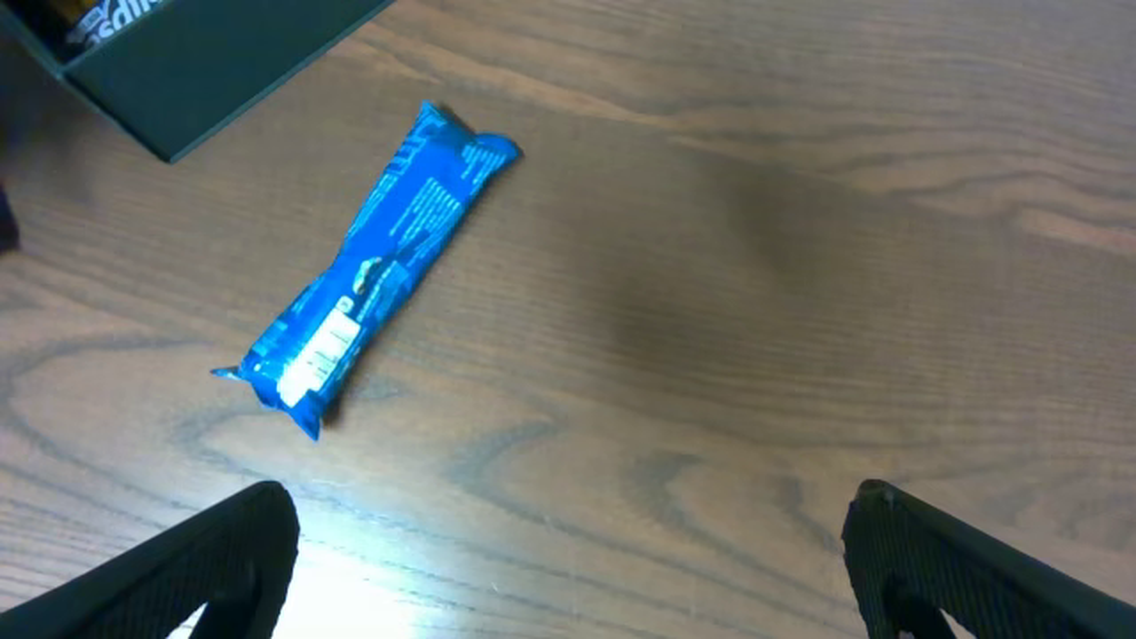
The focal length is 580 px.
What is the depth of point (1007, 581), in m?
0.063
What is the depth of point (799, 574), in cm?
29.9
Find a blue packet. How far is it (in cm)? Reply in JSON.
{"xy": [297, 362], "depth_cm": 26.6}
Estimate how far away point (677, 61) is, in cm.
36.2
